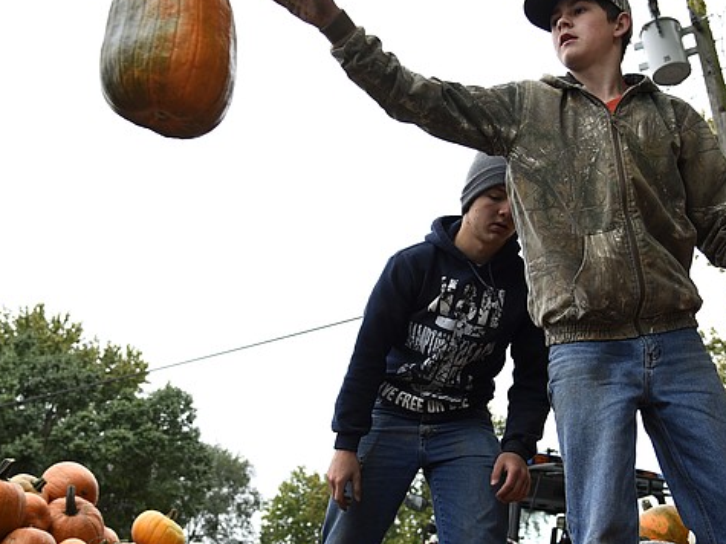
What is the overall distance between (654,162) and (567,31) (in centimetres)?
52

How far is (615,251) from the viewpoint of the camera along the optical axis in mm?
2346

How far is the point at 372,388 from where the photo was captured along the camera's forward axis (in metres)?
3.03

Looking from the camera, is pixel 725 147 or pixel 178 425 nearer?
pixel 725 147

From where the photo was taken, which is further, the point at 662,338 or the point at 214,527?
the point at 214,527

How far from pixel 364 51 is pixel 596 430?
1.21 metres

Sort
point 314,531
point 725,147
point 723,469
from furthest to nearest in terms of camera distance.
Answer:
point 314,531, point 725,147, point 723,469

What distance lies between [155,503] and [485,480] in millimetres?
23469

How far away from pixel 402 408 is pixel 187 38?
150cm

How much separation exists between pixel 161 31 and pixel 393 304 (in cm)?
125

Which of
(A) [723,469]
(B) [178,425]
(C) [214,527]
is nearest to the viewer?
(A) [723,469]

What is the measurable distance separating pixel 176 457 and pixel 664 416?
2445 cm

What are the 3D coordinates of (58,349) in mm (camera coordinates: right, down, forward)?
(-11183, 2836, 31360)

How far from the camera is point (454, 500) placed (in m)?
2.96

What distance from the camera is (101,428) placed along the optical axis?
25.1 metres

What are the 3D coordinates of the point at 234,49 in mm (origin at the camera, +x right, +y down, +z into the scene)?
(-395, -684, 2645)

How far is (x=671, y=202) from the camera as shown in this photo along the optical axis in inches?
101

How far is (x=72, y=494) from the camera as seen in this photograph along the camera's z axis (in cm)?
575

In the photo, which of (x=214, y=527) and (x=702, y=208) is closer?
(x=702, y=208)

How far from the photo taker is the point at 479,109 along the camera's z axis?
2.59m

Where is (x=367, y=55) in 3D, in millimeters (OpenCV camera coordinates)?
(12, -619, 2486)

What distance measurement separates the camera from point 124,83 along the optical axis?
7.73 ft

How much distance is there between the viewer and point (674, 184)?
8.47ft
